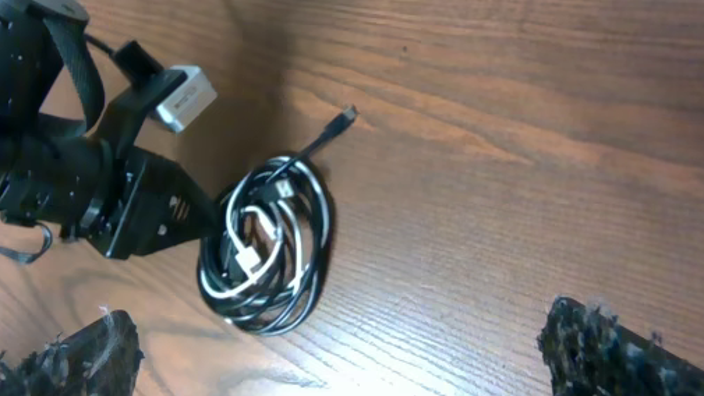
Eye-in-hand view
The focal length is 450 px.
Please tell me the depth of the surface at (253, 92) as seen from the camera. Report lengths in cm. 37.6 centimeters
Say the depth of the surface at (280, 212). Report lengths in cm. 33.8 centimeters
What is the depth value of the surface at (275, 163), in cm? 34.2 centimeters
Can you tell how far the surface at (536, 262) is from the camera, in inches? 10.8 inches
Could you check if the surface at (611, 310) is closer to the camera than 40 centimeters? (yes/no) yes
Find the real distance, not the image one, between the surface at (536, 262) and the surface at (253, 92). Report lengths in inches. 9.9 inches
